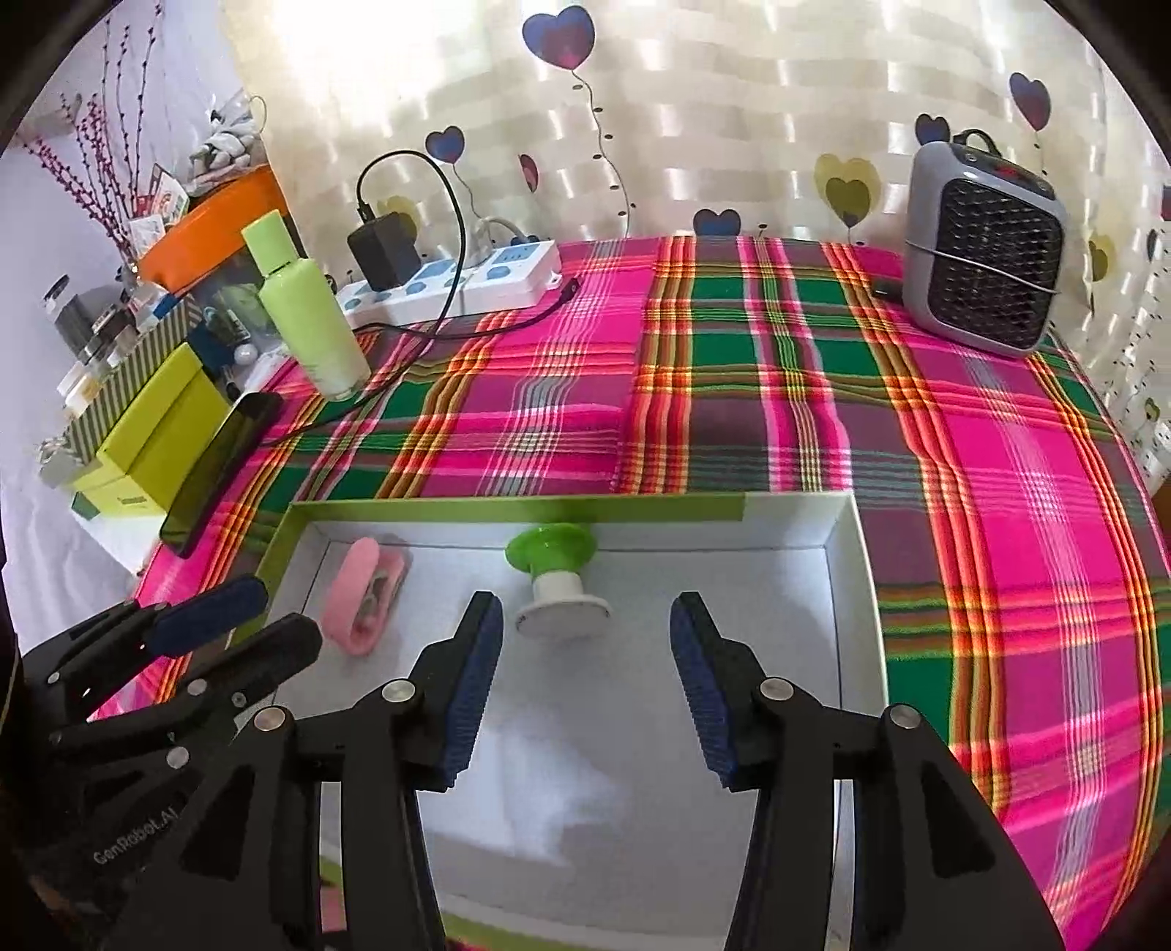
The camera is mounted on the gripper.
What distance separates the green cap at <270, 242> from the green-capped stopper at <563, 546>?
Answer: 27.1 cm
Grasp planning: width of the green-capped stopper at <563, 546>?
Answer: 1.6 cm
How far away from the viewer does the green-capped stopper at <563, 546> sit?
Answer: 15.3 cm
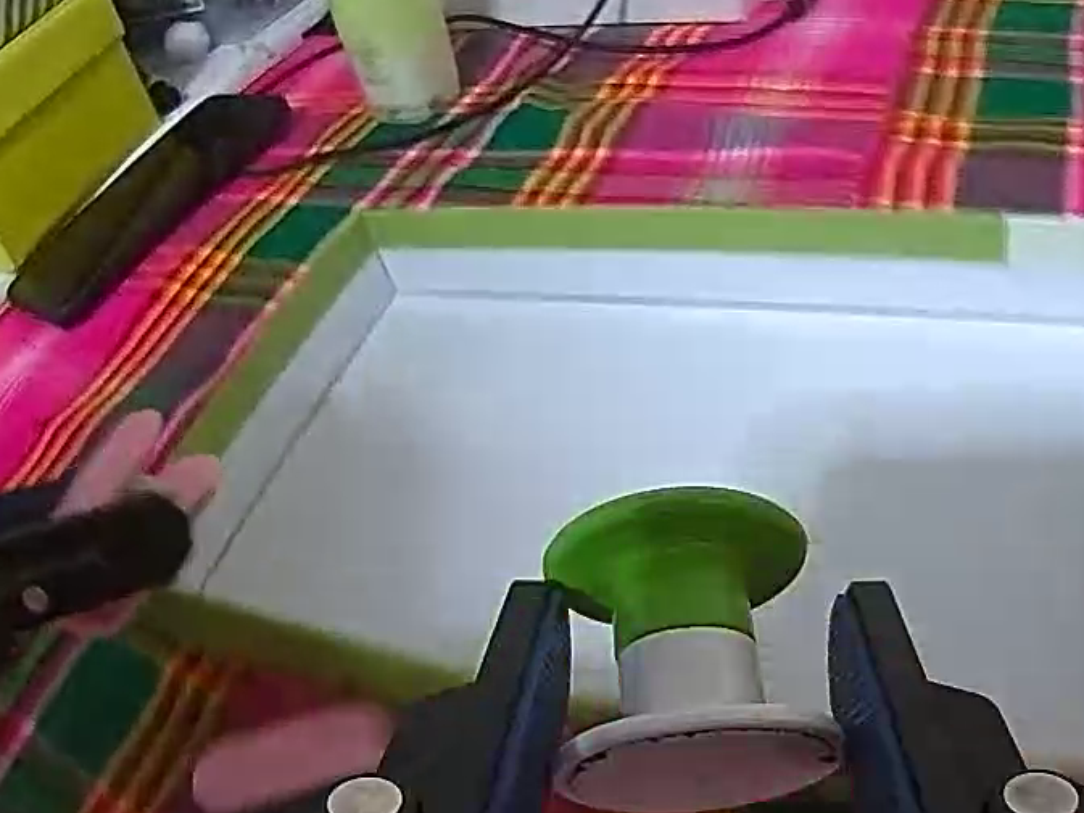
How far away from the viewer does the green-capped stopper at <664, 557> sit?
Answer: 11.4 cm
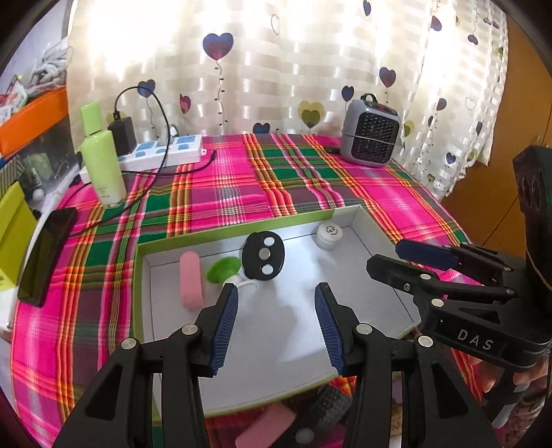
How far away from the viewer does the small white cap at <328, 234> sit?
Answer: 21.7 cm
